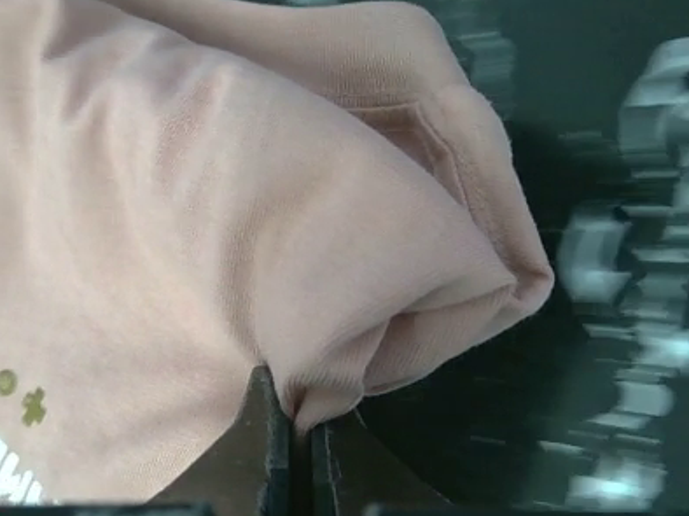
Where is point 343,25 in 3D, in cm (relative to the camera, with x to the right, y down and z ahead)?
(0.0, -5.5, 16.6)

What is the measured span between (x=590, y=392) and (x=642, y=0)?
0.115 m

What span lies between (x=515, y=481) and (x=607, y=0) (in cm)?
14.6

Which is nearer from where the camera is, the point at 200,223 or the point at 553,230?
the point at 200,223

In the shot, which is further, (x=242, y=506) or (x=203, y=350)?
(x=203, y=350)

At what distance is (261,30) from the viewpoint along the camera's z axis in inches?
6.81

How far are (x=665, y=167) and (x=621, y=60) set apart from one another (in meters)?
0.033

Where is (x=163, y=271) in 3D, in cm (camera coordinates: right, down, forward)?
(-4.0, 0.3, 14.8)

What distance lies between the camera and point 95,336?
157 millimetres

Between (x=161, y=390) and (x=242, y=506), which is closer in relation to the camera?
(x=242, y=506)

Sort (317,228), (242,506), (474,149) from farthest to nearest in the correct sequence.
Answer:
(474,149)
(317,228)
(242,506)

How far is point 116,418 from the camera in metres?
0.153

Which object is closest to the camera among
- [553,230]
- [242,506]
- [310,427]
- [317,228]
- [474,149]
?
[242,506]

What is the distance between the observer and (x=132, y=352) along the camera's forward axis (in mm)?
153

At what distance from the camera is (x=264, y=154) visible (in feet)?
0.450

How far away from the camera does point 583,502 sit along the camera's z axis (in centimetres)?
21.6

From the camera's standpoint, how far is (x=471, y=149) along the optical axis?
15.3 centimetres

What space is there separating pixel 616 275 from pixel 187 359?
5.18 inches

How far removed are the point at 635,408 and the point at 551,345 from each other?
33 millimetres

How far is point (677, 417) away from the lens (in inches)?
8.38

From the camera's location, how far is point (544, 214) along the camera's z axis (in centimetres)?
20.7

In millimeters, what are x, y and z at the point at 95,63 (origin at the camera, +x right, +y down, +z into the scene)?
(-57, -45, 157)

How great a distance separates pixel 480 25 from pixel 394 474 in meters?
0.151
